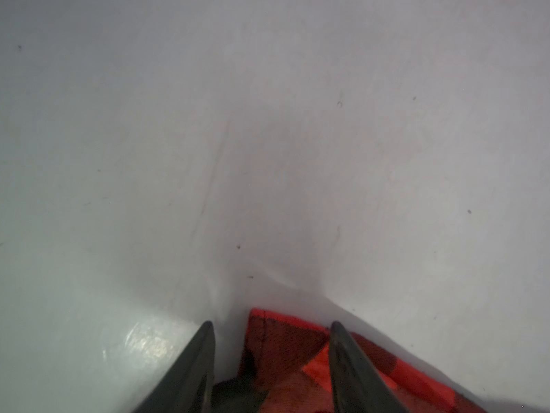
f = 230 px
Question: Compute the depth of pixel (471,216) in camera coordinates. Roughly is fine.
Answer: 4 inches

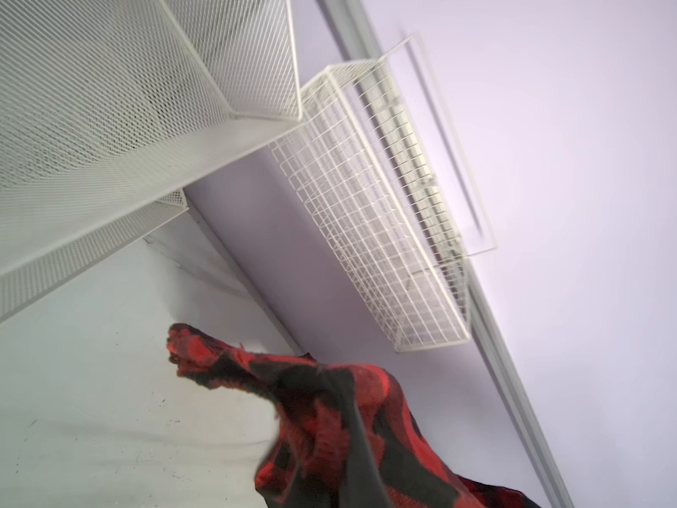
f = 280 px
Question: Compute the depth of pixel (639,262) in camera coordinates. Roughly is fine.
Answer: 14 inches

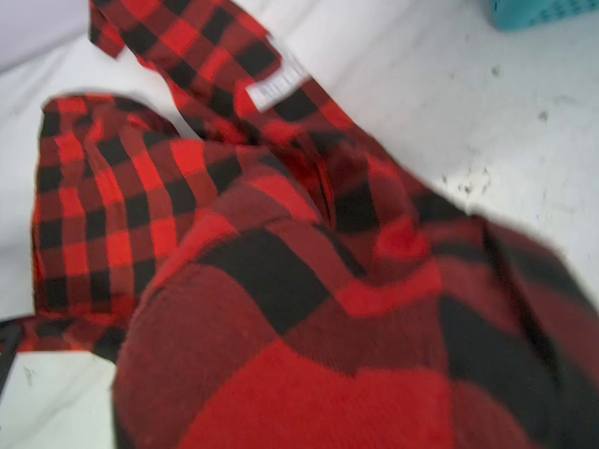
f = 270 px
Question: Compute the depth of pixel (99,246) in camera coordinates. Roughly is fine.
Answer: 13 inches

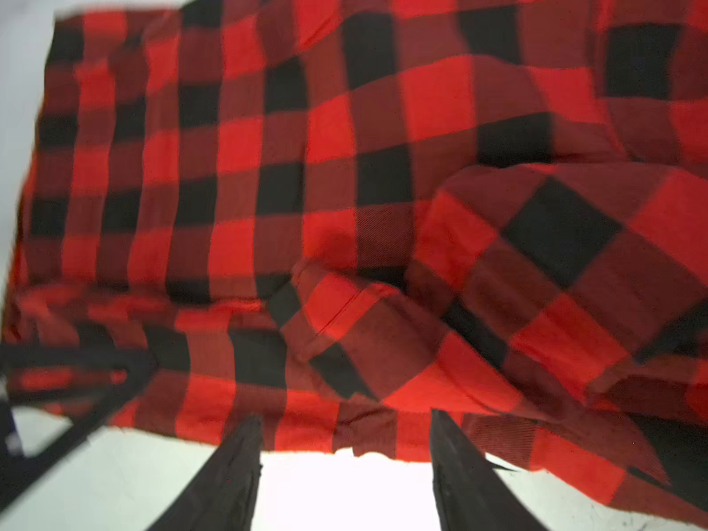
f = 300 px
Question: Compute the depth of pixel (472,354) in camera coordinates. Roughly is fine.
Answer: 6 inches

